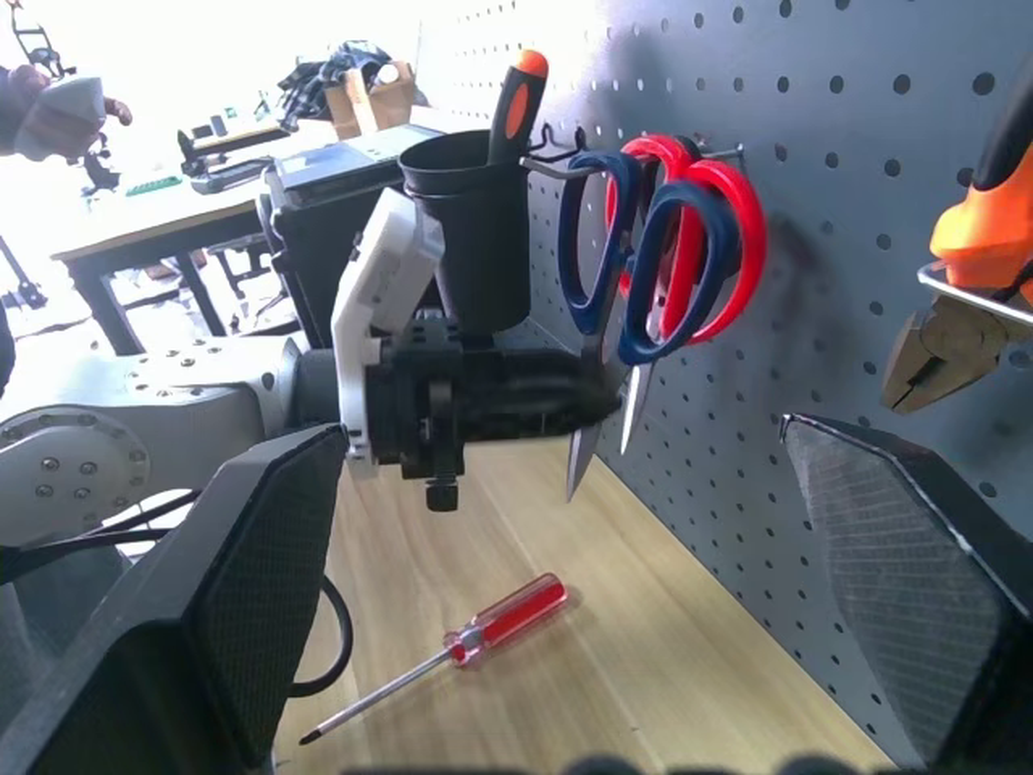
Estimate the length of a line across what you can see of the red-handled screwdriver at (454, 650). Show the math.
Real size ~ 17.7 cm
Edge pixels: (310, 742), (561, 583)
Size in the image = sqrt((561 - 310)**2 + (742 - 583)**2) = 297 px
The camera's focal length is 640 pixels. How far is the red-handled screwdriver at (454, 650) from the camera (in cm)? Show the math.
Distance from the camera = focal length * real size / size in the image = 640 * 17.7 / 297 = 38.1 cm
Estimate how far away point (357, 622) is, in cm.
44.5
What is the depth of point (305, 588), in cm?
8.5
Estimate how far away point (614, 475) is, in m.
0.529
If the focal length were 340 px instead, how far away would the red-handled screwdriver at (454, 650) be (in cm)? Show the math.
Distance from the camera = focal length * real size / size in the image = 340 * 17.7 / 297 = 20.3 cm
